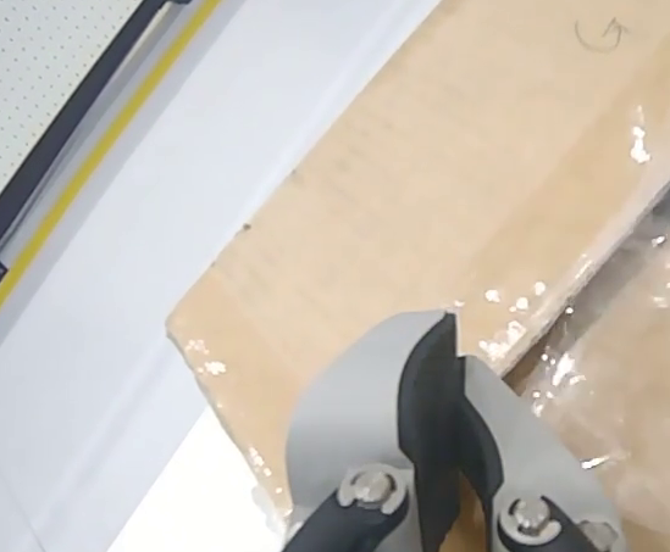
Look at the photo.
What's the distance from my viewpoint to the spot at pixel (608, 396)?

The depth is 120 mm.

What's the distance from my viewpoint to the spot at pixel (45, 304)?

The depth is 1904 mm.

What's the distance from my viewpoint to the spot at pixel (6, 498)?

The depth is 1598 mm.

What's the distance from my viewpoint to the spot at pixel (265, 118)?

The depth is 1694 mm.

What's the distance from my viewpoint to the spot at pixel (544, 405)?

The depth is 128 mm.

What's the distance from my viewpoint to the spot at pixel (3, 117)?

The depth is 2056 mm.

